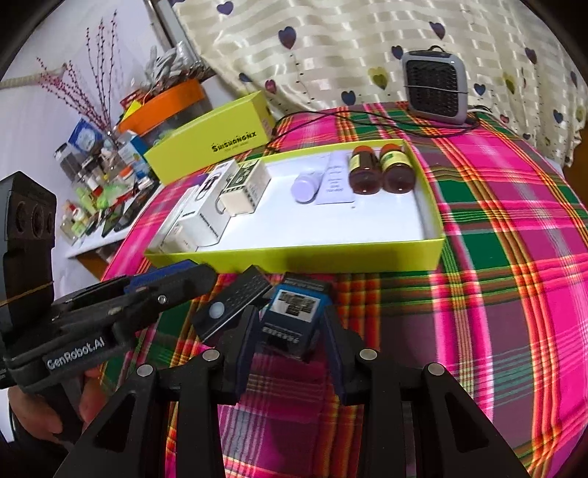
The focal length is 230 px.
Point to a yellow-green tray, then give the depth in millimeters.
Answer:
(301, 259), 160 millimeters

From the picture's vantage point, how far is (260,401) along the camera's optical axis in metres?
0.121

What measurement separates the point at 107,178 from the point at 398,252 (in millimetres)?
1056

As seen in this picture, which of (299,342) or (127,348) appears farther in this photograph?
(299,342)

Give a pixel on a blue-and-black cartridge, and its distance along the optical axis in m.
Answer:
(294, 316), 0.135 m

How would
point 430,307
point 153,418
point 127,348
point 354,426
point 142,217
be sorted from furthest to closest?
point 142,217
point 430,307
point 354,426
point 127,348
point 153,418

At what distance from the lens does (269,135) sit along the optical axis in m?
0.404

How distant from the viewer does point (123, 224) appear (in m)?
0.410

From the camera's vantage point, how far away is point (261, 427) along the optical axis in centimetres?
10.9

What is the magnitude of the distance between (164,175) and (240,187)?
1.100 feet

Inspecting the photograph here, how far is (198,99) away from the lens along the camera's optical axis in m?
0.533

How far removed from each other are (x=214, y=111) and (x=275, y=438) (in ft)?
1.986

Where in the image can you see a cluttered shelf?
[99, 191]

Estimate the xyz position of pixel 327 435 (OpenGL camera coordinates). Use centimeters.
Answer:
(2.0, -10.3, -9.7)

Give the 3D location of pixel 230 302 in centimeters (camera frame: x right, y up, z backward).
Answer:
(-4.4, -3.5, -15.3)

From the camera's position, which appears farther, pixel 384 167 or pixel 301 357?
pixel 384 167

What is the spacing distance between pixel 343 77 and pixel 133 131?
624 mm

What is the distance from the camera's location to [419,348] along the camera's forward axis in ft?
0.369

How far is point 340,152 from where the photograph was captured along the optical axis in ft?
0.763

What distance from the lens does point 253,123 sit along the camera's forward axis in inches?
14.30
